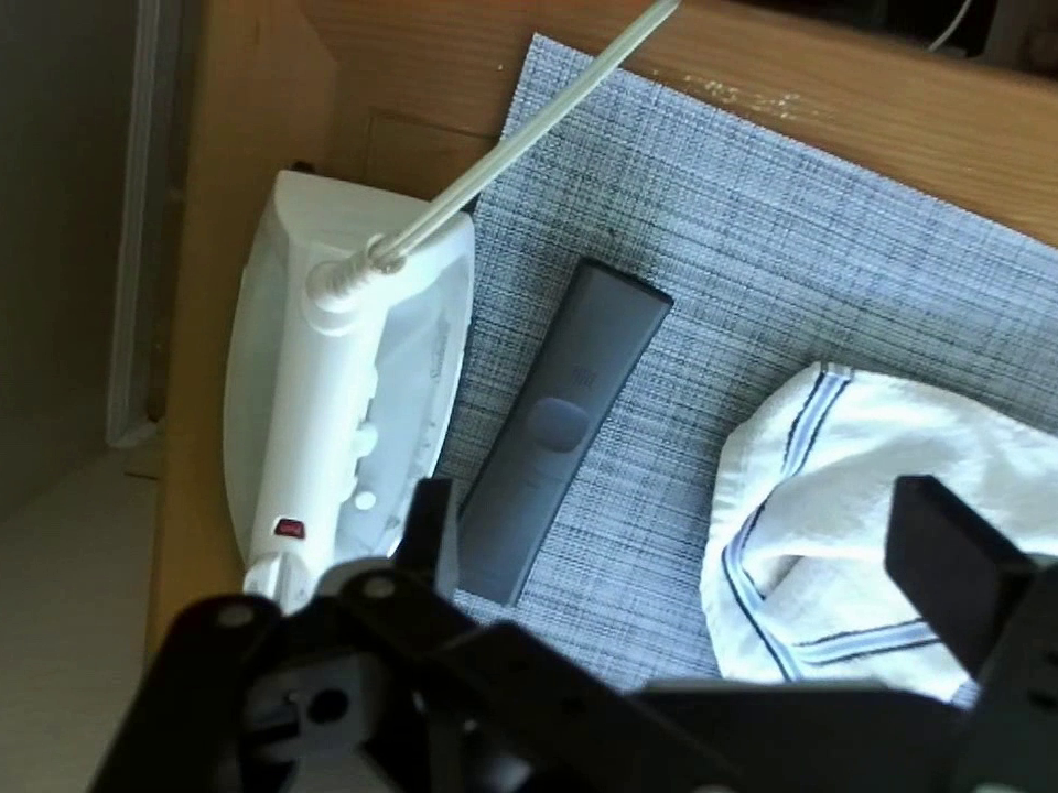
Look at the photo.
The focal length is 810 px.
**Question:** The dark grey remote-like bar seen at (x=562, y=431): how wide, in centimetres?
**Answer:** 4.4 centimetres wide.

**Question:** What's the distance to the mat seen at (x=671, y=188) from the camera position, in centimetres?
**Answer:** 41.5 centimetres.

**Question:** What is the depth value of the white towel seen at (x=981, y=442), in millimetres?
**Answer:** Roughly 438 millimetres from the viewpoint.

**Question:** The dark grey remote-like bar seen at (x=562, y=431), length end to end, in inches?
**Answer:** It's about 7.5 inches long.

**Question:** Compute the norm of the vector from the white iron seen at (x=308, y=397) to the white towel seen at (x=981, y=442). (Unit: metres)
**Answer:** They're about 0.356 metres apart.

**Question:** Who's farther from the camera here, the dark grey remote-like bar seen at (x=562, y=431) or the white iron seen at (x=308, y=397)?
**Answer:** I'd go with the dark grey remote-like bar.

